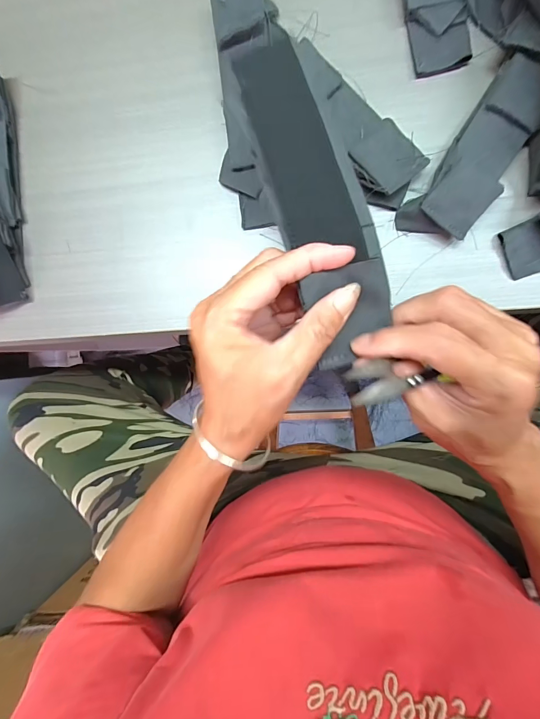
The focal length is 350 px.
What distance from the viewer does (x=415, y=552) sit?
244 millimetres

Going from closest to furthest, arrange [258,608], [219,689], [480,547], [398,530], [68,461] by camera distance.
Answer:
[219,689], [258,608], [398,530], [480,547], [68,461]

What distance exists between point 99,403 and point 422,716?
44.2 cm

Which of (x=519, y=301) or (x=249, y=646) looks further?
(x=519, y=301)

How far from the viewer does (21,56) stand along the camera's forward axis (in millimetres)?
350

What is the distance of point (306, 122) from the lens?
0.634 feet

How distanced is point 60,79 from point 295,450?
0.501 m

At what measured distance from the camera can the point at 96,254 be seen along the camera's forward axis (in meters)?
0.347

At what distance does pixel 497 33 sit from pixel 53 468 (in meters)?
0.631

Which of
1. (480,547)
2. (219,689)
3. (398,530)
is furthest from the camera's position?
(480,547)

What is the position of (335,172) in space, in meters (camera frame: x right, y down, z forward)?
(0.036, -0.102, 0.189)

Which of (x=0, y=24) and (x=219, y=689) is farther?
(x=0, y=24)

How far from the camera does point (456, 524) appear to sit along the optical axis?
12.76 inches

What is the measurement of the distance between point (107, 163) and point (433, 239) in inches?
12.32

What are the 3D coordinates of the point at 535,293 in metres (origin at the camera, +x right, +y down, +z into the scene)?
(0.223, -0.055, 0.290)

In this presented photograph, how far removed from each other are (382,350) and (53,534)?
0.924 m

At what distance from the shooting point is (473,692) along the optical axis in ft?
0.557

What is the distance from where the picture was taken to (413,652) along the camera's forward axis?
0.185m

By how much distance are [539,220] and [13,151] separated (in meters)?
0.481

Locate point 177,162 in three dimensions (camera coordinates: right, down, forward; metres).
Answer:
(-0.090, -0.190, 0.333)

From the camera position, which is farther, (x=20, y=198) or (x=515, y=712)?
(x=20, y=198)

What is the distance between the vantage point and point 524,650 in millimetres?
181

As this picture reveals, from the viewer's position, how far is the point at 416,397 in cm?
19.3
